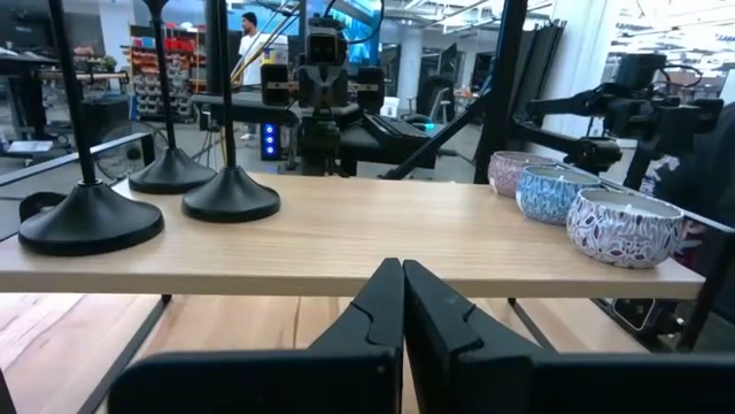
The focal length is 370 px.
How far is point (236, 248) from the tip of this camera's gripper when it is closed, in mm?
190

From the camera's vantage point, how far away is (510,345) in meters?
0.06

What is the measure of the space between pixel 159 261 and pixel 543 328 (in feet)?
1.40

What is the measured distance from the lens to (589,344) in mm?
434

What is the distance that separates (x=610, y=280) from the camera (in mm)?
270

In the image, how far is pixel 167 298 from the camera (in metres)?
0.43

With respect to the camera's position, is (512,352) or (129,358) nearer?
(512,352)

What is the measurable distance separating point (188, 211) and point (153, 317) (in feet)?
0.56

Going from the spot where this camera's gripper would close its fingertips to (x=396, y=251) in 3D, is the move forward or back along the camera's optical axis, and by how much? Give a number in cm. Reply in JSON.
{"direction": "forward", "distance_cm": 18.4}

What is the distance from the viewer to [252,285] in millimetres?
235

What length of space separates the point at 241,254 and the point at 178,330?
0.19 meters

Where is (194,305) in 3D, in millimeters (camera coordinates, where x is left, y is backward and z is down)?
(203, -426, 110)

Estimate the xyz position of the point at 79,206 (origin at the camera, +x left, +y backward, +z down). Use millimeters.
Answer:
(196, -248, -2)

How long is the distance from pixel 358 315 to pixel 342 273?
18.2 centimetres

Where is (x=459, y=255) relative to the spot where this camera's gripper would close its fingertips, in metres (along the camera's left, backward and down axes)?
(-0.061, -0.186, 0.017)

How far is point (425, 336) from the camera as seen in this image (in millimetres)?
78

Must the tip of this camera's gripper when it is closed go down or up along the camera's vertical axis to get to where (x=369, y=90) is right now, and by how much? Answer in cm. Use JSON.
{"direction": "up", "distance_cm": 21.6}

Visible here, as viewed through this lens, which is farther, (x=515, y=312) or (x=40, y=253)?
(x=515, y=312)

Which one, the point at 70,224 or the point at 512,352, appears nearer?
the point at 512,352

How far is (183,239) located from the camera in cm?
27.1

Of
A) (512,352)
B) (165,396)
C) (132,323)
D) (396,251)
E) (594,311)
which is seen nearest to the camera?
(165,396)

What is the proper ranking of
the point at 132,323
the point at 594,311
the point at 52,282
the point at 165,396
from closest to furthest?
the point at 165,396
the point at 52,282
the point at 132,323
the point at 594,311

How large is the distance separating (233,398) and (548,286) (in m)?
0.28

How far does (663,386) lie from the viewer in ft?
0.12

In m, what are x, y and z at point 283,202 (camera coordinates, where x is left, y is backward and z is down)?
(0.086, -0.366, -0.007)

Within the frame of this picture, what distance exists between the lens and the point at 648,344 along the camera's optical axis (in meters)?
0.42

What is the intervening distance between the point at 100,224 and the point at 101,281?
0.04 metres
